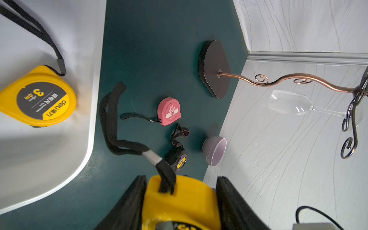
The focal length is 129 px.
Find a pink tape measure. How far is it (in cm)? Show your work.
Pixel: (168, 111)
Opposite edges: (166, 97), (170, 123)
Apparent span = √((170 − 166)² + (123 − 97)²) = 26 px
True span ≈ 5.8 cm
Depth = focal length × true span / apparent span = 129 × 5.8 / 26 = 28.8 cm
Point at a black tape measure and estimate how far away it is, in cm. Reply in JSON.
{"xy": [178, 159], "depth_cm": 35.3}
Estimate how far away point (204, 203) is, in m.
0.073
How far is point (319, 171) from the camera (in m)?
0.471
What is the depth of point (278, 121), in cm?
55.3
